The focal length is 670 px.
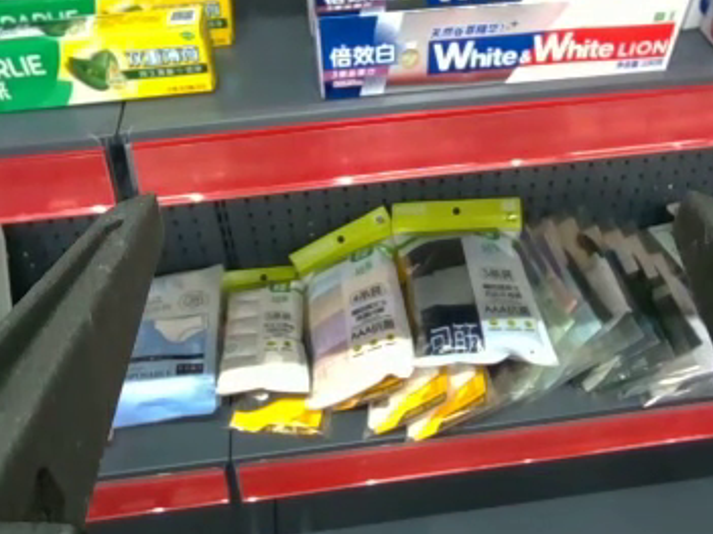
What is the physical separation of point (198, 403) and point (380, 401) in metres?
0.193

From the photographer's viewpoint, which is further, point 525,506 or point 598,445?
point 525,506

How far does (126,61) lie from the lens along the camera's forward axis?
0.404 meters

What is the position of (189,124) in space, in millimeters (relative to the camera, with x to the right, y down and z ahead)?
(-99, -84, 396)

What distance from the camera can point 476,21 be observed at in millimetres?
384

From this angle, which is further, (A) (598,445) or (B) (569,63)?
(A) (598,445)

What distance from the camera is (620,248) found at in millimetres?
825

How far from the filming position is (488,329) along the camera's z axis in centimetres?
66.6

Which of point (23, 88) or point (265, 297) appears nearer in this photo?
point (23, 88)

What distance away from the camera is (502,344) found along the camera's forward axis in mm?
657

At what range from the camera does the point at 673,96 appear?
1.354 ft

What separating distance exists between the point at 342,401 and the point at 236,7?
1.285 feet

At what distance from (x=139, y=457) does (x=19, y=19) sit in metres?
0.450

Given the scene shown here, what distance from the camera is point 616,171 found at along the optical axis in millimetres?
842

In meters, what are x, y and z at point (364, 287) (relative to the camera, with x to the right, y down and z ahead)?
(0.007, 0.021, 0.746)

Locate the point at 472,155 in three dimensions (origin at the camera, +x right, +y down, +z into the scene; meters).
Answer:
(0.069, -0.068, 0.408)

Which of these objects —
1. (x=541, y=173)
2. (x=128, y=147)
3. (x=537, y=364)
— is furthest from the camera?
(x=541, y=173)

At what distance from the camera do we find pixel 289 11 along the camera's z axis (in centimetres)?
50.9

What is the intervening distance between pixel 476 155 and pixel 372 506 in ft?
2.410

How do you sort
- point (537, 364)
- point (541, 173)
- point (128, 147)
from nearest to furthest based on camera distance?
point (128, 147), point (537, 364), point (541, 173)

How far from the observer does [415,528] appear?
99.7cm

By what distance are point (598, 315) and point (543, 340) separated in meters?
0.106

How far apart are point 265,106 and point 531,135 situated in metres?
0.163
